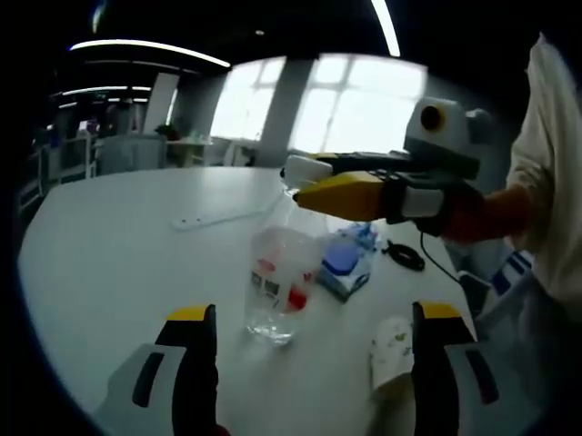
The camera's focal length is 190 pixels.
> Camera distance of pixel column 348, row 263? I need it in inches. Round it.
14
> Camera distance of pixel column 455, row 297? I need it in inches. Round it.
13
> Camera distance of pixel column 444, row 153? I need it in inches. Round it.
5
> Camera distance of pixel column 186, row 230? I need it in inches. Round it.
12
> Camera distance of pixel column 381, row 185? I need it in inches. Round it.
4
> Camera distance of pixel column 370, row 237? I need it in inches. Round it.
21
